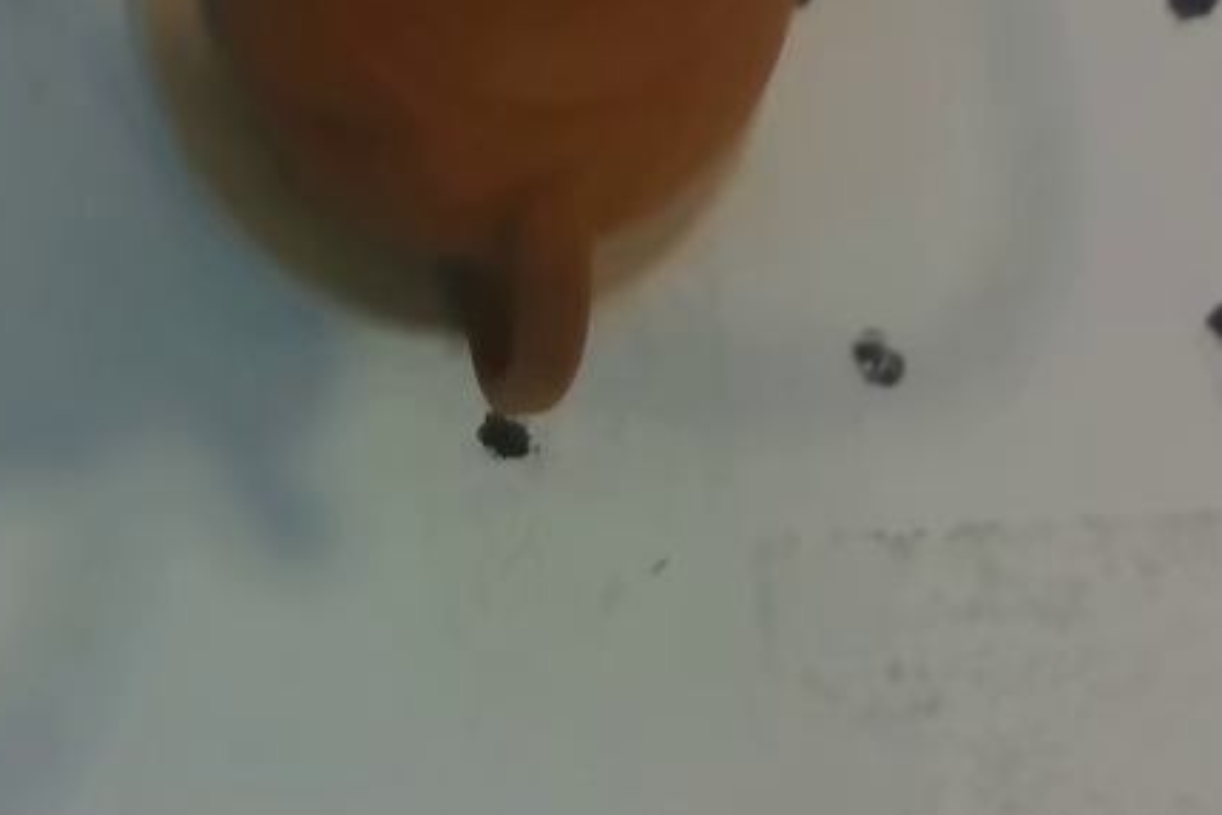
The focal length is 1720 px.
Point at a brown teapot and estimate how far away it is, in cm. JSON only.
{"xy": [498, 55], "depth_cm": 23.1}
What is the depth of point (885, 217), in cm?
31.4
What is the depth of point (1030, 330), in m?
0.319
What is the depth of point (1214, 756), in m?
0.327
